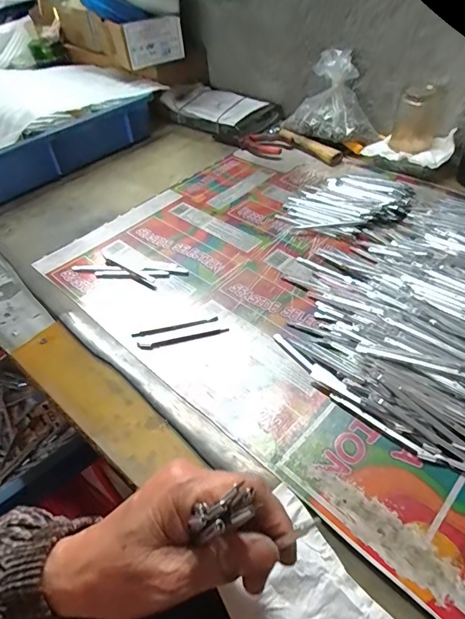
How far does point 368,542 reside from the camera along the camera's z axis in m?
0.273

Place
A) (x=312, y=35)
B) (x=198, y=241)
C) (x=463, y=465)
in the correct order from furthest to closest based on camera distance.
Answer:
(x=312, y=35), (x=198, y=241), (x=463, y=465)

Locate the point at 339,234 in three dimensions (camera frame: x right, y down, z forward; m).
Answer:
(0.134, -0.093, 0.512)

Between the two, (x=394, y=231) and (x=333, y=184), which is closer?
(x=394, y=231)

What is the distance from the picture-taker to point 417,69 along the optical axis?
580 mm

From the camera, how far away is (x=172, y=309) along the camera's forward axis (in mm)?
441

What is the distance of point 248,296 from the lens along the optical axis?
45.2 centimetres

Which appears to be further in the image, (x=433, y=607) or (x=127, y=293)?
(x=127, y=293)

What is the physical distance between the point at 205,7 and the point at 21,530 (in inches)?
31.81

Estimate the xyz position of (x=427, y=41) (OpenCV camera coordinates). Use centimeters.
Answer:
(26.5, -36.3, 55.3)

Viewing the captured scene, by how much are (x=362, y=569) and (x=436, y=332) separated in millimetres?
195

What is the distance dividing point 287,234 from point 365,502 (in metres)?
0.327

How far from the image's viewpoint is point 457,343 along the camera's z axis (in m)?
0.342

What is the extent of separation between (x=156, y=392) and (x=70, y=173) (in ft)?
1.567

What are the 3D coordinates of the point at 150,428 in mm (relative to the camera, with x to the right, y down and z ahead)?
(-70, 102, 348)

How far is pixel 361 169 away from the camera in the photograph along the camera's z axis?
0.618 meters

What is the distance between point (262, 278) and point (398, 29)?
41.3 centimetres

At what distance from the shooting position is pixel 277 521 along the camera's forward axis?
0.216 m

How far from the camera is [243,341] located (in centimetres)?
40.6

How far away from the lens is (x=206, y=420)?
1.130 feet

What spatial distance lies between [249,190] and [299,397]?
35.8 cm

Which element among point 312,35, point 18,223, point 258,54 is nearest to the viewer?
point 18,223

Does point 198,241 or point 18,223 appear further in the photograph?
point 18,223
